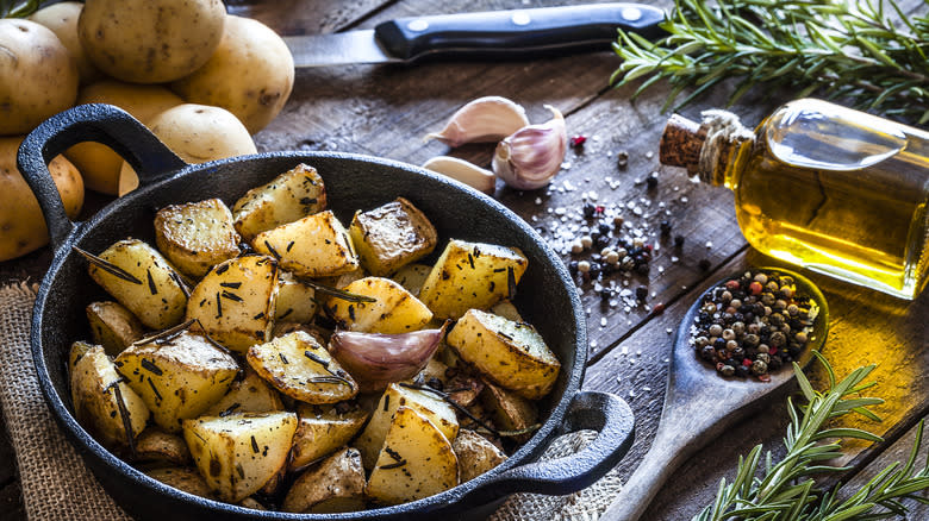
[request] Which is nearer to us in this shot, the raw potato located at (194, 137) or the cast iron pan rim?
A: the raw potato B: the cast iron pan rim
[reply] B
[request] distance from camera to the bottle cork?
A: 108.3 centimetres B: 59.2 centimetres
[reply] B
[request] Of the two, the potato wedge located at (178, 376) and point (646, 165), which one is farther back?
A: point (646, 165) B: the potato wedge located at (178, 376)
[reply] A
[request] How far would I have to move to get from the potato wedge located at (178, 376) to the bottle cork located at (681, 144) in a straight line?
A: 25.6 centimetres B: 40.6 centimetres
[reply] A
